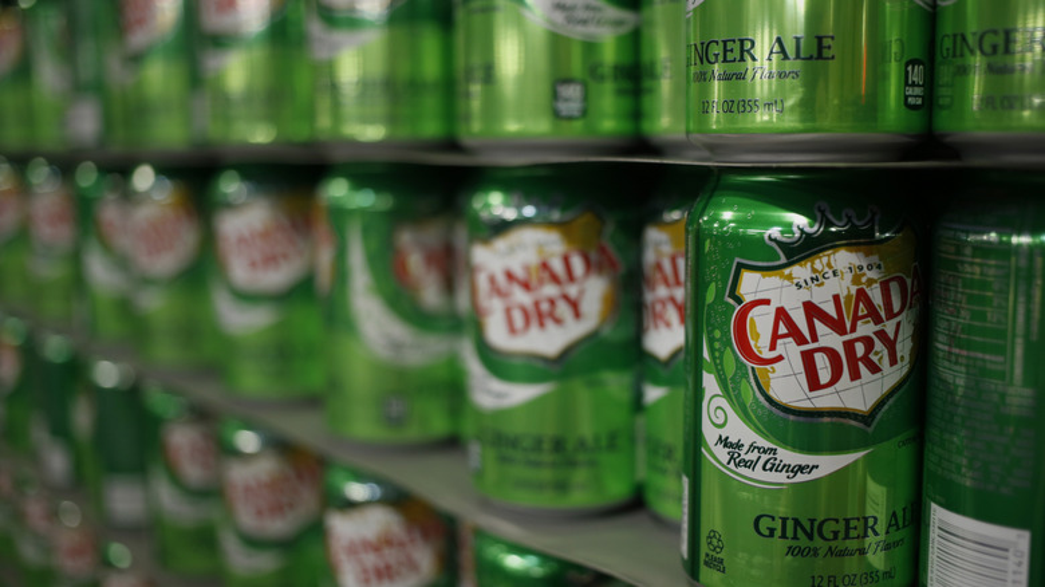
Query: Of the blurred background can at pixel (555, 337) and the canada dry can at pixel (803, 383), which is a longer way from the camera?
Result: The farther one is the blurred background can.
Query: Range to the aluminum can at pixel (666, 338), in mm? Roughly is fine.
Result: Approximately 498 mm.
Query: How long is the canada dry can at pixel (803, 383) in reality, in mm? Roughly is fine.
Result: My estimate is 117 mm.
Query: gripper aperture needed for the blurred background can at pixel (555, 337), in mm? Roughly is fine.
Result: About 59 mm.
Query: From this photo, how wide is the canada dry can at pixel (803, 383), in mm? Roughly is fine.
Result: 66 mm wide.
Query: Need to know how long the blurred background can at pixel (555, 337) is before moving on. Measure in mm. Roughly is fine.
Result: Best guess, 120 mm.
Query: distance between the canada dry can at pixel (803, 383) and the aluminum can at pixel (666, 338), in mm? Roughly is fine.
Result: I get 90 mm.
